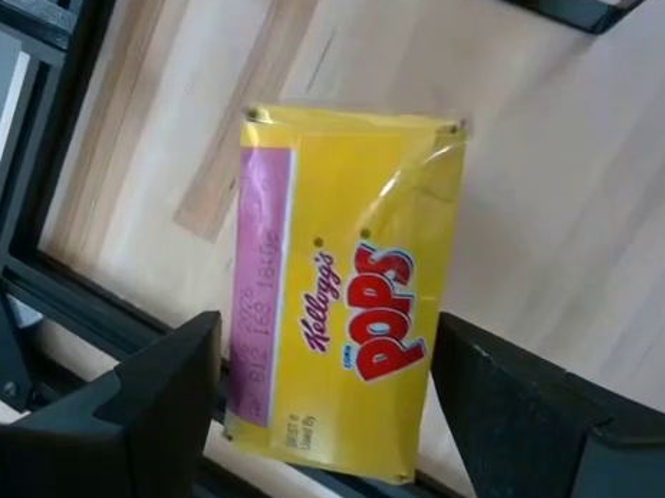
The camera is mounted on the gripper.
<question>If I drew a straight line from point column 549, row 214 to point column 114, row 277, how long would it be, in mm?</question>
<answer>About 205 millimetres apart.</answer>
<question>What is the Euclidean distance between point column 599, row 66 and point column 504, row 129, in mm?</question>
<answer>Estimated: 39 millimetres.</answer>
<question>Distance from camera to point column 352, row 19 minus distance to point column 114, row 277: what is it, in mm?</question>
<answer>About -36 millimetres.</answer>
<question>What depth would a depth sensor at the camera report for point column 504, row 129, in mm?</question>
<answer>Somewhere near 192 millimetres.</answer>
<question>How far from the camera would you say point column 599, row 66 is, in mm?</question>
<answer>Point column 599, row 66 sits about 183 millimetres away.</answer>
